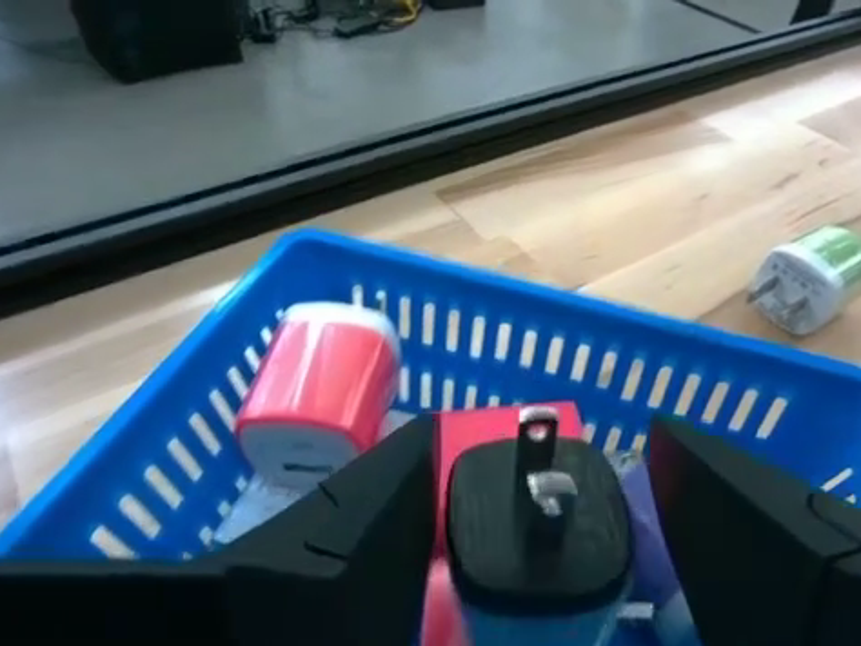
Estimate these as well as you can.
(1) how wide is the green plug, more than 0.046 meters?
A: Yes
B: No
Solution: B
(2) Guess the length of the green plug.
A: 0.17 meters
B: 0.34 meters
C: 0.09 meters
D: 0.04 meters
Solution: D
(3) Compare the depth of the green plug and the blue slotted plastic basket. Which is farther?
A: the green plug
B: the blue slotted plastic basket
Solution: A
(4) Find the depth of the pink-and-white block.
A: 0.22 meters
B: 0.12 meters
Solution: B
